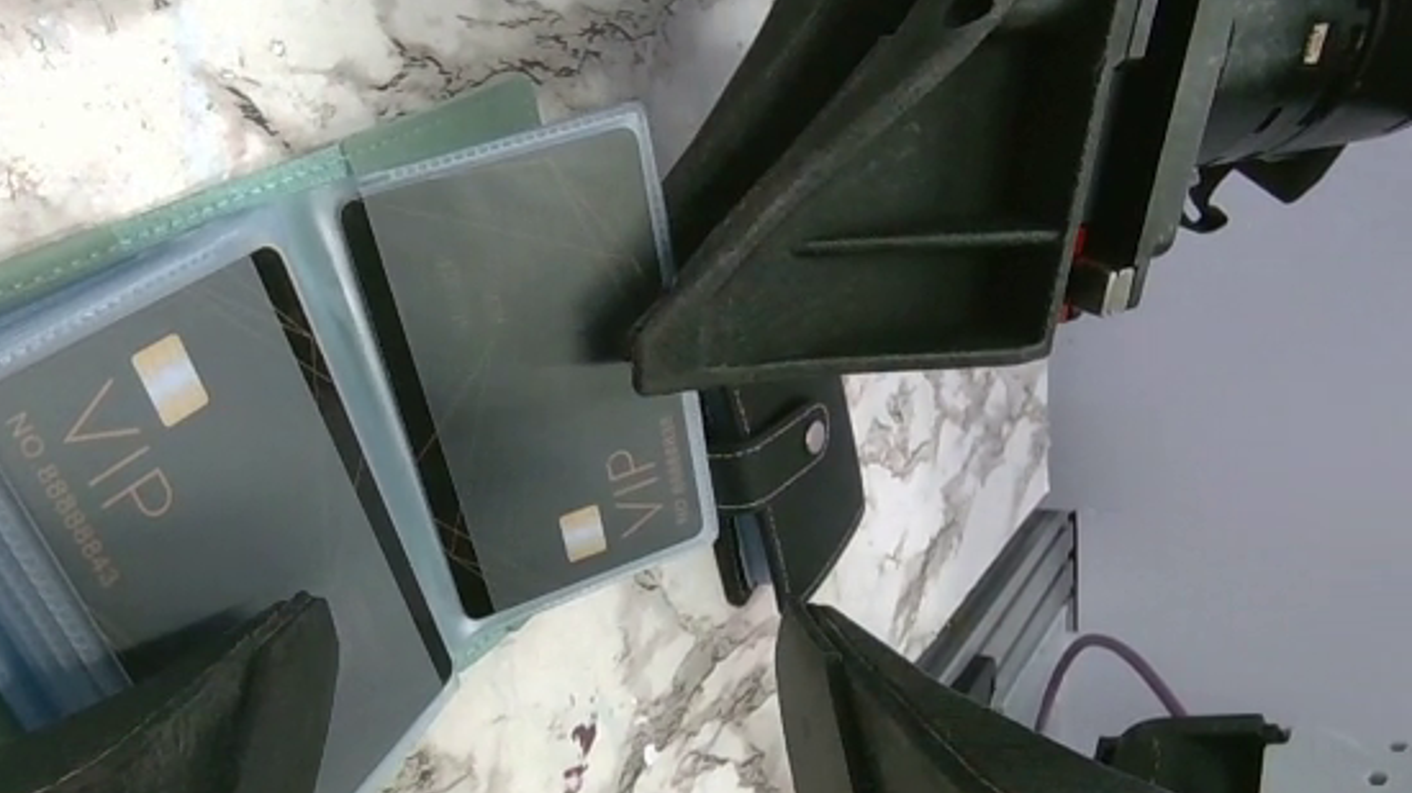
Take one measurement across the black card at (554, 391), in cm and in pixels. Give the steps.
Physical size ~ 8.5 cm
Opposite edges: (482, 159), (610, 570)
Size in pixels = sqrt((610 - 482)**2 + (570 - 159)**2) = 430 px
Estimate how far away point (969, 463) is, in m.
0.517
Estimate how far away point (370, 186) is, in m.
0.170
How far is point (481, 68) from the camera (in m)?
0.208
